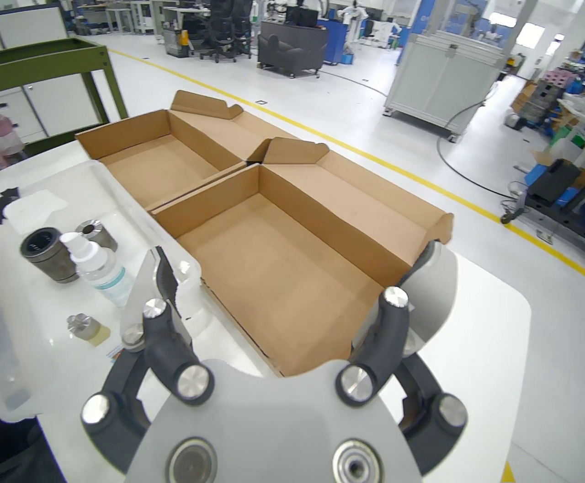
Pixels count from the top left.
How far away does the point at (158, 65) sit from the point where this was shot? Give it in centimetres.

312.8cm.

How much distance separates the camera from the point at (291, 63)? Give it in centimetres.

320.9cm.

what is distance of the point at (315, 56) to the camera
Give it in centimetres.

344.1cm.

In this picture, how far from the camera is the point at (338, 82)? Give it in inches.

140.4in.

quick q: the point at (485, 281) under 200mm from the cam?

No.

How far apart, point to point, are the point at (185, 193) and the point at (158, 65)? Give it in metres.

4.079m.

